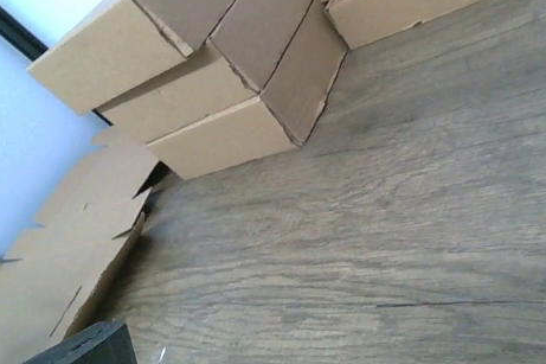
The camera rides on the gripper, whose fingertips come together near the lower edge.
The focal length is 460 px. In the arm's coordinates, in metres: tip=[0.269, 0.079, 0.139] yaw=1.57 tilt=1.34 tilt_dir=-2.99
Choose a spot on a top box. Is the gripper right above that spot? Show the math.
Top box: at (161, 14)
Going straight down, the gripper lands: below the picture
Gap right in the picture ≈ -0.133 m
Gap up in the picture ≈ 0.288 m
Picture right, in the arm's axes = (cos(yaw), sin(yaw)) = (cos(1.57), sin(1.57)) = (0.001, 1.000)
Picture up, in the arm's axes = (-sin(yaw), cos(yaw)) = (-1.000, 0.001)
Move = gap right · picture right + gap up · picture up = -0.133 · (0.001, 1.000) + 0.288 · (-1.000, 0.001) = (-0.288, -0.133) m
Target = tip + move = (0.269, 0.079) + (-0.288, -0.133) = (-0.019, -0.054) m
Length of the move = √((-0.288)² + (-0.133)²) = 0.317 m
Lined up (within 0.02 m)? 0.317 ≥ 0.02, so no
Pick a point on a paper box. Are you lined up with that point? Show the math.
Paper box: at (232, 68)
Going straight down, the gripper lands: below the picture
Gap right in the picture ≈ -0.122 m
Gap up in the picture ≈ 0.297 m
Picture right, in the arm's axes = (cos(yaw), sin(yaw)) = (cos(1.57), sin(1.57)) = (0.001, 1.000)
Picture up, in the arm's axes = (-sin(yaw), cos(yaw)) = (-1.000, 0.001)
Move = gap right · picture right + gap up · picture up = -0.122 · (0.001, 1.000) + 0.297 · (-1.000, 0.001) = (-0.297, -0.122) m
Target = tip + move = (0.269, 0.079) + (-0.297, -0.122) = (-0.028, -0.043) m
Length of the move = √((-0.297)² + (-0.122)²) = 0.321 m
Lined up (within 0.02 m)? 0.321 ≥ 0.02, so no
